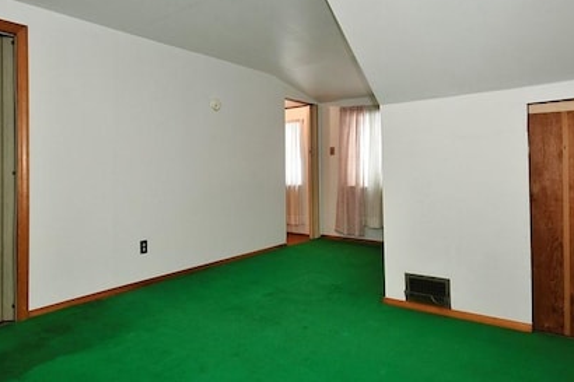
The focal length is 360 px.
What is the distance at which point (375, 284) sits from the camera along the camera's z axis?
3.43 metres

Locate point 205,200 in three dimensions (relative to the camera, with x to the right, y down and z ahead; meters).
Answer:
(-0.90, 0.10, 3.94)

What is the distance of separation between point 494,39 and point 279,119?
3.01 metres

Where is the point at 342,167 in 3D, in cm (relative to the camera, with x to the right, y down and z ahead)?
(80, -37, 533)

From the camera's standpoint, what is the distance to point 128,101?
3.21m

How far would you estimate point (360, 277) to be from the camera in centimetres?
365

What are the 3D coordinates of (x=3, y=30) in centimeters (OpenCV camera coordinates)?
(-203, -115, 245)

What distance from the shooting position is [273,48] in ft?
11.9

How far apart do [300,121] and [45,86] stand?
12.9 ft

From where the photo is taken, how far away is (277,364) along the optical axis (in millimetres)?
2053

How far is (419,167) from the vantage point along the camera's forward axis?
9.17ft

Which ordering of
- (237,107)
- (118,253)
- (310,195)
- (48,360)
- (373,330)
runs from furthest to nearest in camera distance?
(310,195) > (237,107) > (118,253) > (373,330) > (48,360)

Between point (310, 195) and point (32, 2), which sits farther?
point (310, 195)

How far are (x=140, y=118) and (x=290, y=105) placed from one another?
292 centimetres

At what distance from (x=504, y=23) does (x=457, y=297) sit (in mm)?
1833

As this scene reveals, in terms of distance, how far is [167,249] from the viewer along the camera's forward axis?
3.59 metres

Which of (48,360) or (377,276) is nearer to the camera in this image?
(48,360)

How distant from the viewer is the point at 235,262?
425cm

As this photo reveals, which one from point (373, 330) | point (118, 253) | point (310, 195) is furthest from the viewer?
point (310, 195)

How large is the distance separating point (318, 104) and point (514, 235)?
370 centimetres

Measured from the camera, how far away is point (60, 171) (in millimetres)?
2794

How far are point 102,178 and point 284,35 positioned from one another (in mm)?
2060

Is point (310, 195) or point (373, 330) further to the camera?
point (310, 195)
